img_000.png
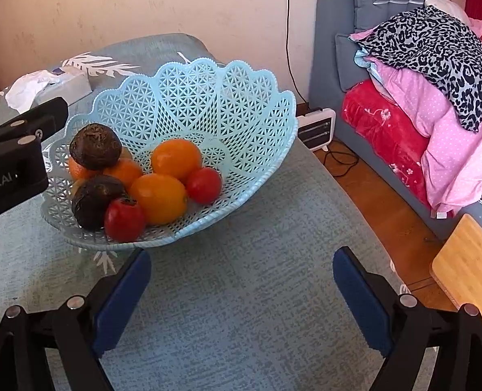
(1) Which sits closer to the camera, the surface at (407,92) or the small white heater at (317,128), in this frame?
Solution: the surface at (407,92)
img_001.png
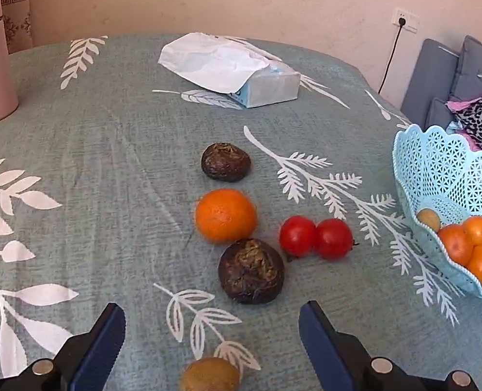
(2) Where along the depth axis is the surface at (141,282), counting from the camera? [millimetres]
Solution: 167 millimeters
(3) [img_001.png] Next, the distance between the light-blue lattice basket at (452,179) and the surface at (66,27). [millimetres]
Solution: 1142 millimeters
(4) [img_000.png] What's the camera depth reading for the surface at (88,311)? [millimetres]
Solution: 65 millimeters
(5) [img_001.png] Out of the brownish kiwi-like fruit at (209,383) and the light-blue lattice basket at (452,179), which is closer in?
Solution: the brownish kiwi-like fruit
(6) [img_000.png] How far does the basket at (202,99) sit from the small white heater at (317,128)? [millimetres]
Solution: 1123 millimeters
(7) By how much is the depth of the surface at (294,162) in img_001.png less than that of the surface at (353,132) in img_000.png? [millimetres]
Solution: 985 millimeters
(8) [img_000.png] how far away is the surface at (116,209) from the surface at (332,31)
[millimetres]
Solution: 1454 millimeters
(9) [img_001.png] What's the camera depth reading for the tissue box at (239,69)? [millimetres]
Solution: 314 millimeters
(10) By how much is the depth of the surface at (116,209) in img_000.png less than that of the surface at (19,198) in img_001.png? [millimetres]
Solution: 56 millimeters
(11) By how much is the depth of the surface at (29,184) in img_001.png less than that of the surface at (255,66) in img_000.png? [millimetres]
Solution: 1036 millimeters
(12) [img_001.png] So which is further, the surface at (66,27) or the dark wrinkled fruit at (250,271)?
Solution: the surface at (66,27)
